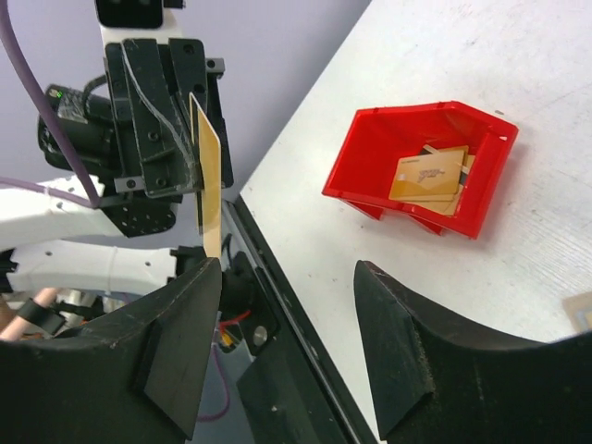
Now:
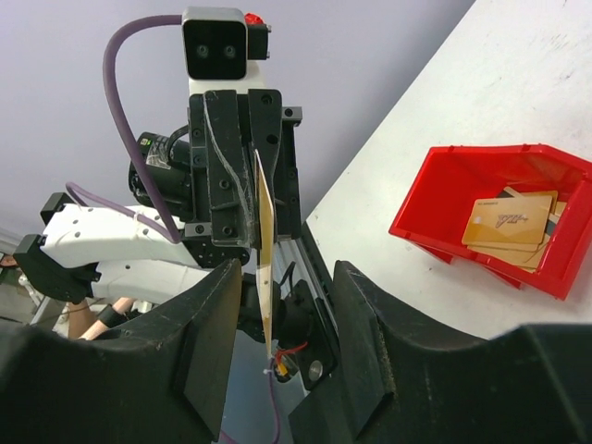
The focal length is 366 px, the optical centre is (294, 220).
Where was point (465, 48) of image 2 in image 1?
[384, 17]
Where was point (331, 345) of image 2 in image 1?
[274, 310]
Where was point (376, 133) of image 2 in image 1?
[304, 102]
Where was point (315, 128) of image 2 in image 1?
[244, 98]
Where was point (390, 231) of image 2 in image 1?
[324, 192]
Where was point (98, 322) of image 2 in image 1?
[18, 319]
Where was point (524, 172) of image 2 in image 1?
[440, 129]
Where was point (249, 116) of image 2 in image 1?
[172, 65]
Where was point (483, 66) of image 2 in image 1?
[400, 34]
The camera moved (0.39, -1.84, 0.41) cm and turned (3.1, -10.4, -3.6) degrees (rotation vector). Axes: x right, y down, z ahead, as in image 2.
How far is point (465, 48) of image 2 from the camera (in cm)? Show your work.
Same point in image 1: (384, 17)
Lens distortion: small
Corrected for the turn = (384, 17) rotated by (-3.1, 10.4, 3.6) degrees = (468, 38)
Parallax in y = 38 - 48 = -10 px
Pixels from centre = 38 - 220 = -182 px
Depth = (focal length * move down - pixels from centre * move ahead) / parallax = (366 * (-1.84) - (-182) * 0.41) / (-10) = (-673.44 - (-74.62)) / (-10) = -598.82 / (-10) = 59.9 cm
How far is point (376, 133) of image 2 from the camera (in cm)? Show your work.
Same point in image 1: (304, 102)
Lens distortion: small
Corrected for the turn = (304, 102) rotated by (-3.1, 10.4, 3.6) degrees = (378, 124)
Parallax in y = 124 - 133 = -9 px, too small to triangulate
Depth: about 71.1 cm
